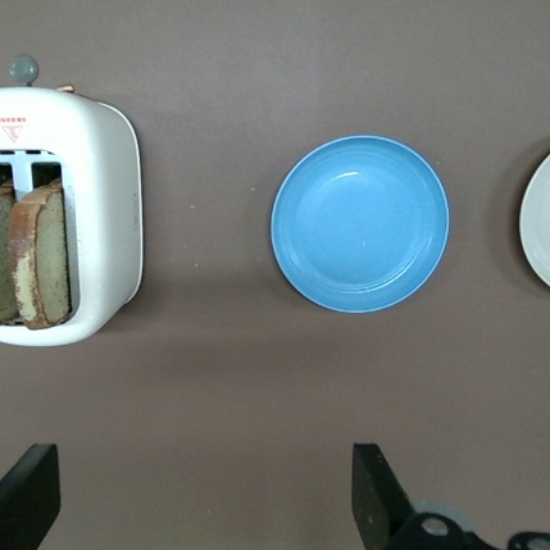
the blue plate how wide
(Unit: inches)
roughly 7.6 in

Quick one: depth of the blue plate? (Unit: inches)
Somewhere near 22.1 in.

